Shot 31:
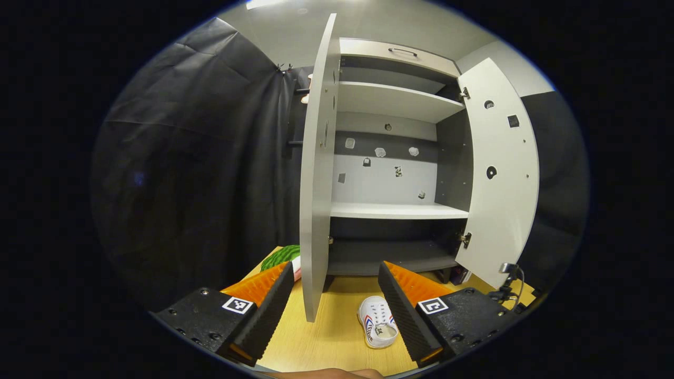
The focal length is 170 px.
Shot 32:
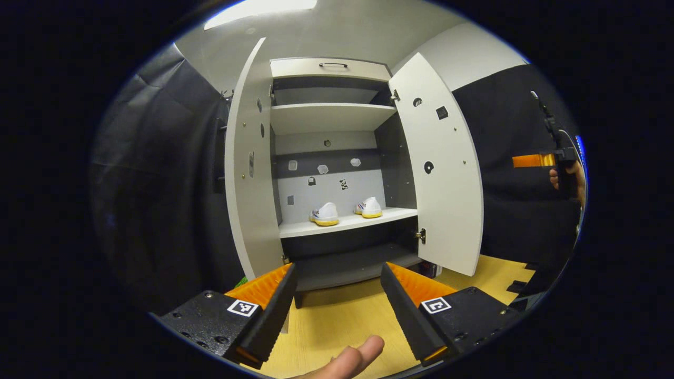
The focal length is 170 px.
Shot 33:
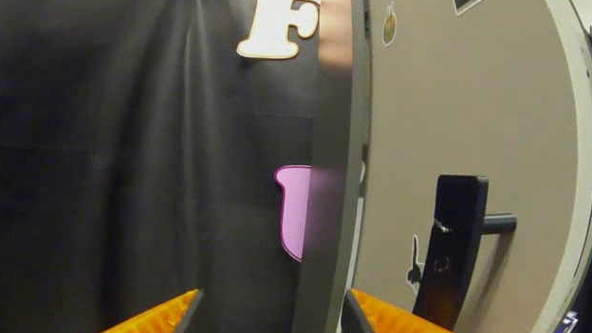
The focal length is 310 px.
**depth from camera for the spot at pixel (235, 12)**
803 mm

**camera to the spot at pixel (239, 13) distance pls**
803 mm

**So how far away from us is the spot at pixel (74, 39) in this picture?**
350 mm

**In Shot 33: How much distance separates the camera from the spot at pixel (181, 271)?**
786 mm

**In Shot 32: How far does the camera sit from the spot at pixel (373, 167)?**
781 mm

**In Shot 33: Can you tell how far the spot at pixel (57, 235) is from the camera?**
360 mm

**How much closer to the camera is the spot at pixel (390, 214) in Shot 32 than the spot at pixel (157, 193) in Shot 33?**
172 mm

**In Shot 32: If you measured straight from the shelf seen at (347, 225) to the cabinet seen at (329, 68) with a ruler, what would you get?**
649 mm

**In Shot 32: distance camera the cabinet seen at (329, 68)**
480 mm

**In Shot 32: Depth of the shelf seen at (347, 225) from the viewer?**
468 mm

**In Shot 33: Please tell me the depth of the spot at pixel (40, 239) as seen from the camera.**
317 mm

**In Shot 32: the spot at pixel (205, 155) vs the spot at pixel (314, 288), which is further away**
the spot at pixel (205, 155)

